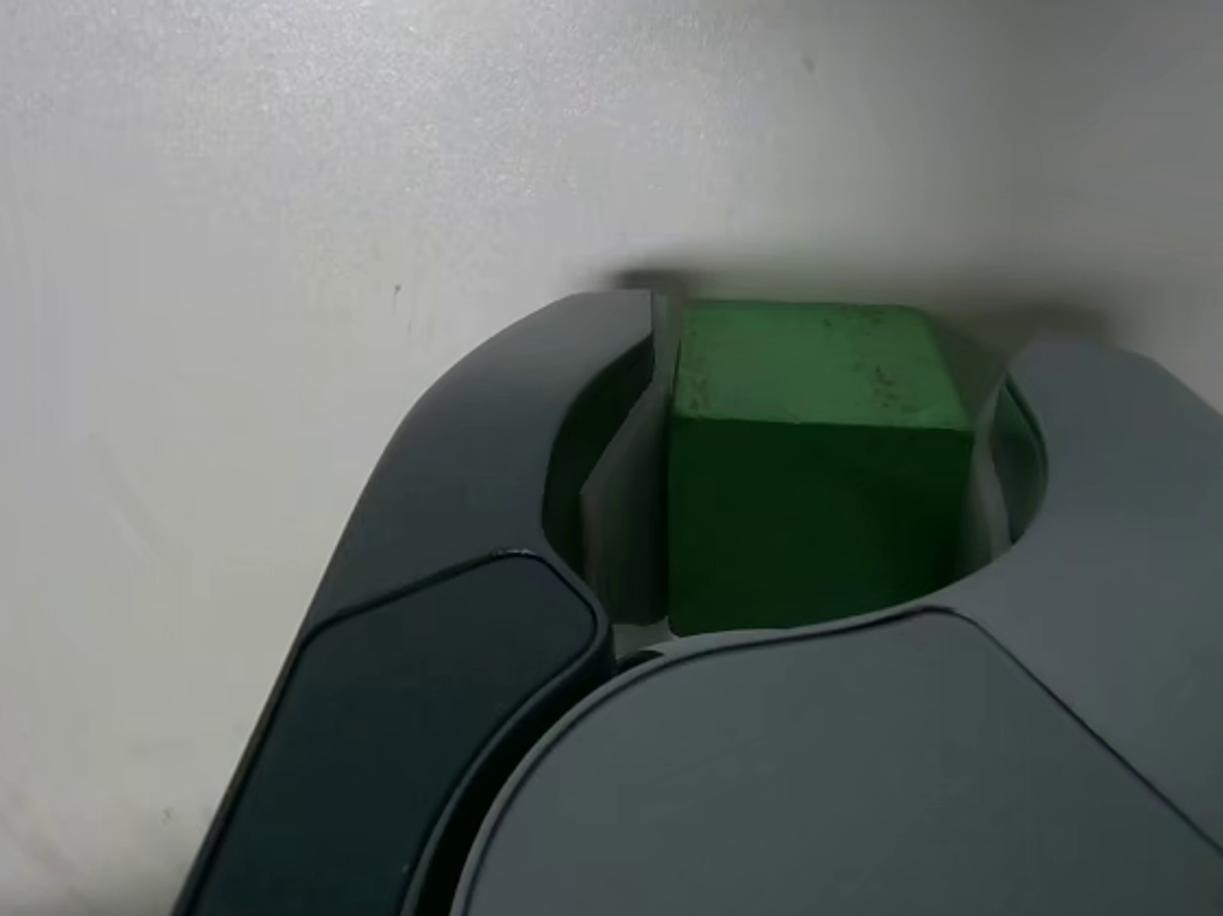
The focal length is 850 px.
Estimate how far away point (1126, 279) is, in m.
0.129
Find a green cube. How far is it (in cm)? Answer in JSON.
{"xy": [823, 438], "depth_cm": 10.5}
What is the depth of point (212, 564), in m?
0.185
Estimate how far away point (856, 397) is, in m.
0.110
